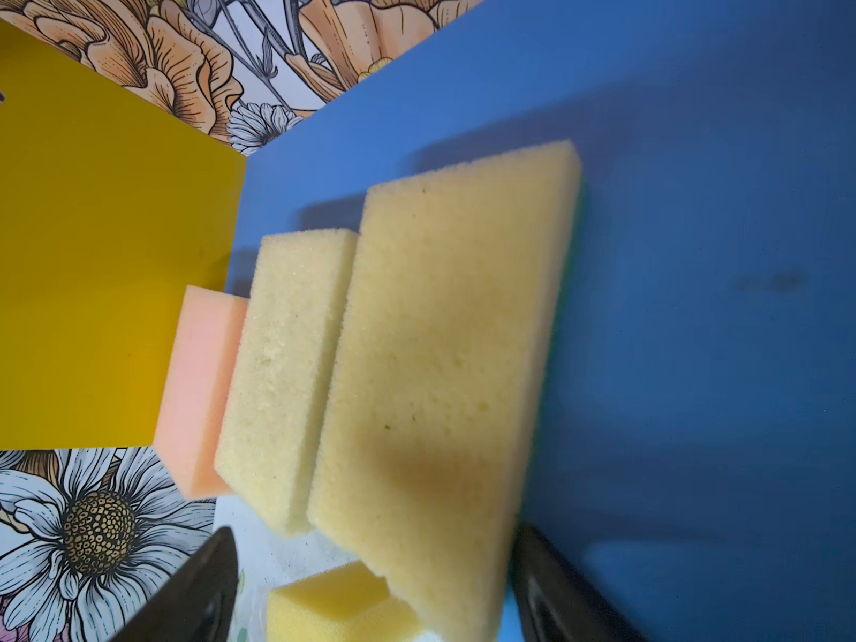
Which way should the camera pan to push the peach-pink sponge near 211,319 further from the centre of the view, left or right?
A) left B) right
B)
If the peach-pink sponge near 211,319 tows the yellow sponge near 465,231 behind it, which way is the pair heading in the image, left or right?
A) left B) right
A)
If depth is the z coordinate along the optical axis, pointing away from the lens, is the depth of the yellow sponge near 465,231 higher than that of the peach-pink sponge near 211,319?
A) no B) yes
A)
